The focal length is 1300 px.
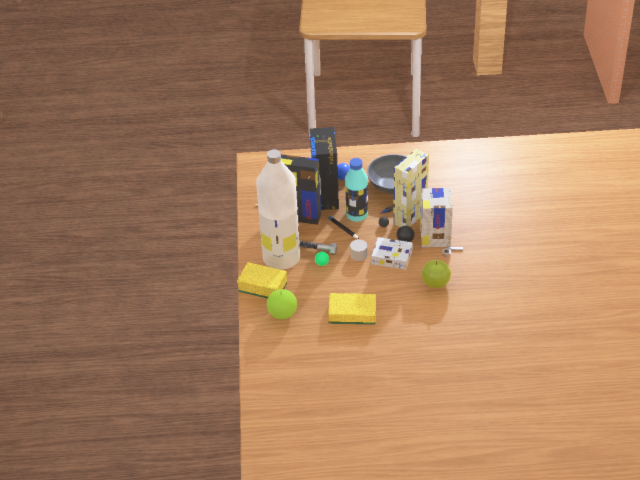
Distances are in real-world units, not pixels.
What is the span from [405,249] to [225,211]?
1.60m

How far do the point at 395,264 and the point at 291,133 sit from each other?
189.8 centimetres

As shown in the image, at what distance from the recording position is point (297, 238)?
9.780 ft

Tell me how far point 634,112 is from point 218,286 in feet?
5.69

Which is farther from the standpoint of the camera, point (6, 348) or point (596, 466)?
point (6, 348)

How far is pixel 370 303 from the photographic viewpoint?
2.88 m

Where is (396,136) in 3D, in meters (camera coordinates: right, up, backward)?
(0.282, 0.381, -4.781)

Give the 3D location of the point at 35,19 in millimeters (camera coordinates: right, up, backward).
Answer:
(-1190, 922, -5429)

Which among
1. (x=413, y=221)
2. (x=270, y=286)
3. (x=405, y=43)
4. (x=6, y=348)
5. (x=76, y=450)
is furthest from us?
(x=405, y=43)

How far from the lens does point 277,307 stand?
2.85 meters

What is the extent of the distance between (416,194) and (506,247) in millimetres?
244

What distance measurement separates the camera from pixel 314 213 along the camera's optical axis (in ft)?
10.15

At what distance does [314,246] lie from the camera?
9.972 ft

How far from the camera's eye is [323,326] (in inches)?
113.19

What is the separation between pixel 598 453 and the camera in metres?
2.60

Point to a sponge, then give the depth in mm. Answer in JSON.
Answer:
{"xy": [352, 308], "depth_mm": 2869}

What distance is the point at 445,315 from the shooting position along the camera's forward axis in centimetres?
288.7

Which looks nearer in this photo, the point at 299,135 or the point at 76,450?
the point at 76,450

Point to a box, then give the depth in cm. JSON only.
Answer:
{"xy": [392, 253], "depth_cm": 299.8}
